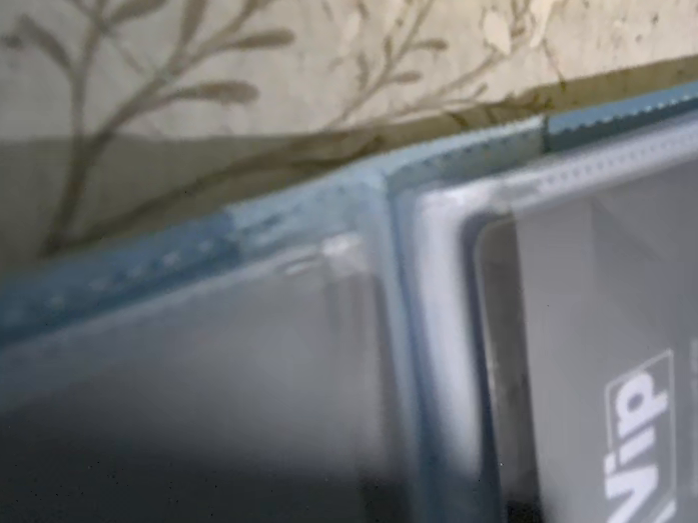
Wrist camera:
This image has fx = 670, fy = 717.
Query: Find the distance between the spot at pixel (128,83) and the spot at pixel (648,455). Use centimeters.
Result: Roughly 8.6 cm in a straight line.
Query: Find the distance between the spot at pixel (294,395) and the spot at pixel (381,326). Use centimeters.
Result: Roughly 1.2 cm in a straight line.
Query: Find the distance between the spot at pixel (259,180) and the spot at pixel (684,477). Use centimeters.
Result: Roughly 8.3 cm in a straight line.
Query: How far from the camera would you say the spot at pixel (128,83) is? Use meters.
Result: Around 0.072 m.
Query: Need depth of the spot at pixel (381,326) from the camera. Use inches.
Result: 3.3 in, roughly.
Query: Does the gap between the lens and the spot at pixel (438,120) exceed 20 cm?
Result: No.
